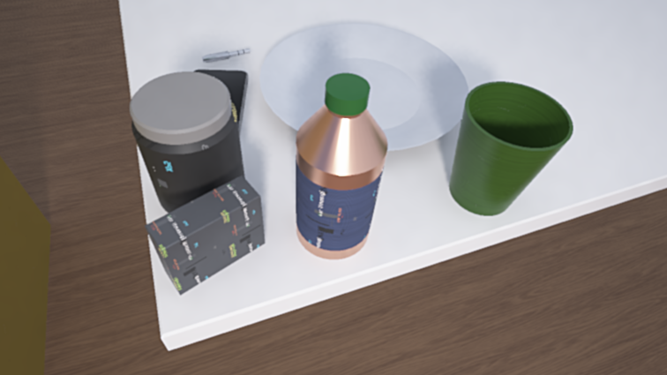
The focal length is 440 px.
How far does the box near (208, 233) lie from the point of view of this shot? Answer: 12.9 inches.
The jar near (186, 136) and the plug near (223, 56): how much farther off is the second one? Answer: 9.5 inches.
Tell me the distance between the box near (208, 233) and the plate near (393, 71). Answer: 13.9 inches.
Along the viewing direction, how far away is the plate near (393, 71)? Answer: 22.6 inches.
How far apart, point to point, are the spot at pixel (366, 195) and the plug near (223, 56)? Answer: 13.5 inches.
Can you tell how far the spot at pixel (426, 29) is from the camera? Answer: 25.8 inches.
